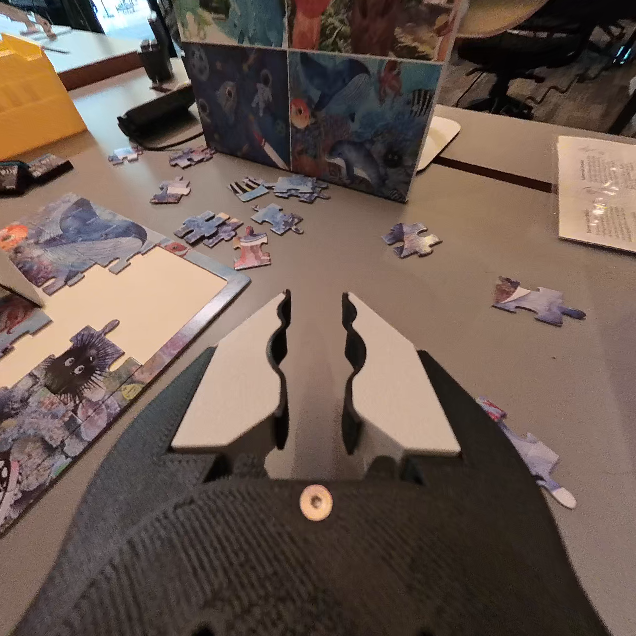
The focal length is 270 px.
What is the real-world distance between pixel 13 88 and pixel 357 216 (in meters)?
0.524

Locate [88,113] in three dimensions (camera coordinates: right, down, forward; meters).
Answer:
(-0.433, -0.387, 0.504)

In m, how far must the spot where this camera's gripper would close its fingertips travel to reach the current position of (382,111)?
0.212

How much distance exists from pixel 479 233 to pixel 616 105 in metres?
3.065

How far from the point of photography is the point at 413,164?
26.2 cm

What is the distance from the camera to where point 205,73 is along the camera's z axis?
0.319 m

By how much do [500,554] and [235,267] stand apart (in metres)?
0.247

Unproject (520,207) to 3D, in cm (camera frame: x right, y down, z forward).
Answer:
(21.0, -11.5, 27.7)

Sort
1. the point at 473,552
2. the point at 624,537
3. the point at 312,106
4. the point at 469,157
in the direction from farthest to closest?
1. the point at 469,157
2. the point at 312,106
3. the point at 624,537
4. the point at 473,552

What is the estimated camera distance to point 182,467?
0.194 ft

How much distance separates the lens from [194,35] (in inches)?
11.77

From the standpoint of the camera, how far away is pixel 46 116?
0.412 metres

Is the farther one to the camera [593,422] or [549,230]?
[549,230]

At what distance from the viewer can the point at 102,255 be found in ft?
0.877

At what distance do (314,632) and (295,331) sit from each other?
0.173m

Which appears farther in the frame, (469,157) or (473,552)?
(469,157)

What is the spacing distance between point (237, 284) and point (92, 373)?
0.123 meters

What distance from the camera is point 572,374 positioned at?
0.176m

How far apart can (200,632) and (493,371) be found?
0.196 metres

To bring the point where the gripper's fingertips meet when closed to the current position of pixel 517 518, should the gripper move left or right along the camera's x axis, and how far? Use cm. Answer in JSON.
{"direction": "right", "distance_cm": 3.8}

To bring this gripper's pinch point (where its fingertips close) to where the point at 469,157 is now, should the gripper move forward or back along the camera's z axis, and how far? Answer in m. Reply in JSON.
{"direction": "forward", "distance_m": 0.186}

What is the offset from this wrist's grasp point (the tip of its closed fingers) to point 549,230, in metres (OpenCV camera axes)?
(0.220, -0.069, 0.101)

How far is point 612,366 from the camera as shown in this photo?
6.96 inches

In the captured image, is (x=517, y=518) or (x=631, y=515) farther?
(x=631, y=515)

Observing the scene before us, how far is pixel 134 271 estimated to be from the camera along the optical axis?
25.2 cm

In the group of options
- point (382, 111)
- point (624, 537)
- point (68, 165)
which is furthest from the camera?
point (68, 165)

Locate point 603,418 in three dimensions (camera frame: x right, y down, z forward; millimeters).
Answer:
(170, 60, 159)
